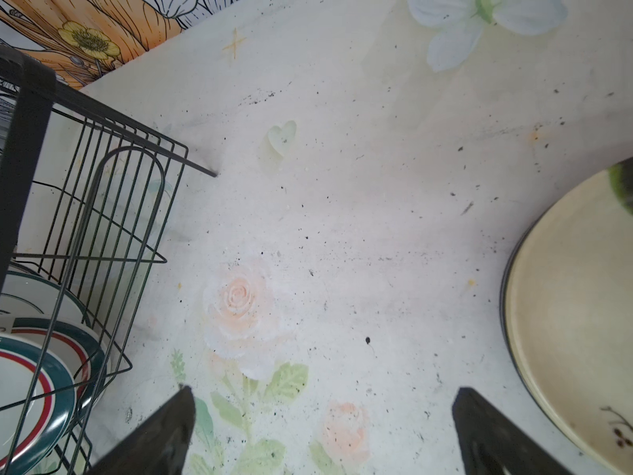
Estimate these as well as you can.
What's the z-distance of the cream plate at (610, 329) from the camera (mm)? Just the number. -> 133
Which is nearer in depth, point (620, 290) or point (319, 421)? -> point (620, 290)
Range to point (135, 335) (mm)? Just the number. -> 336
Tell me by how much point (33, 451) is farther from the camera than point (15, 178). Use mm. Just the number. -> 102
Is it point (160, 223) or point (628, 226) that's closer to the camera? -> point (628, 226)
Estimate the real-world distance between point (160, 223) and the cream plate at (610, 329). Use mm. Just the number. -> 411
